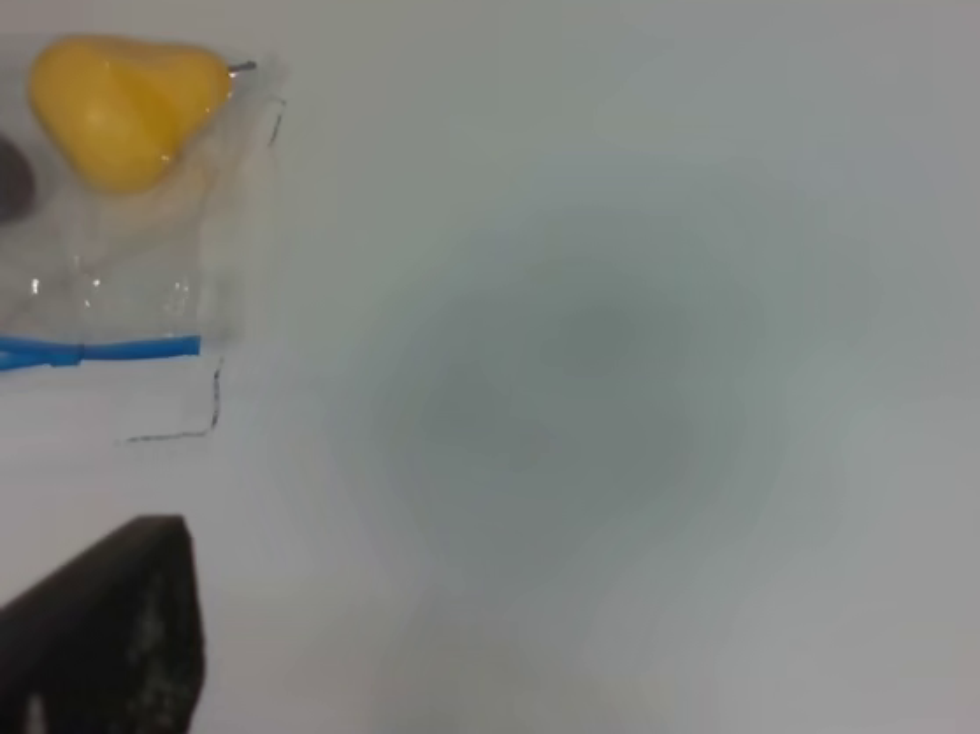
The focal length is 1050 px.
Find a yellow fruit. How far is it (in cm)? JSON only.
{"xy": [118, 102], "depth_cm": 52.2}
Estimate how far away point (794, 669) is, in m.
0.382
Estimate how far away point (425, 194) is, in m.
0.553
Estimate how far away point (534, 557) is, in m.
0.415
